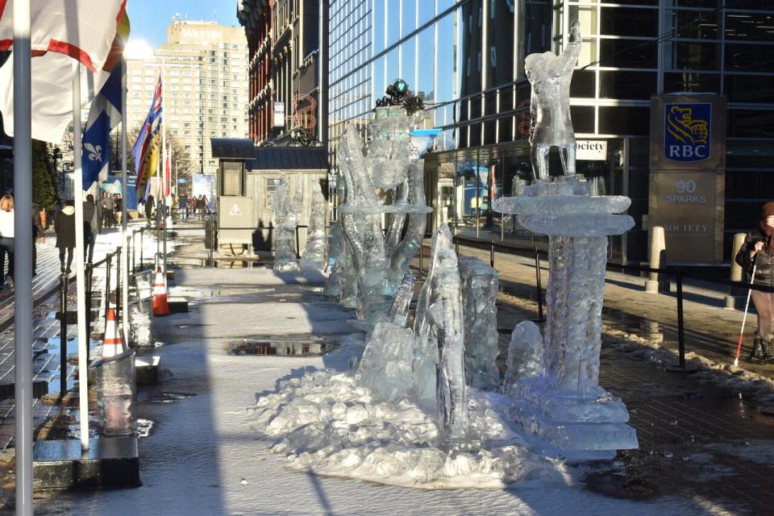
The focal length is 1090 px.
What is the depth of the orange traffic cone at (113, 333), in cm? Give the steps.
Opposite edges: (113, 307), (107, 358)
True span ≈ 35.1 cm
Span in pixels = √((113 - 107)² + (358 - 307)²) = 51 px
Depth = focal length × true span / span in pixels = 1090 × 35.1 / 51 = 750.2 cm
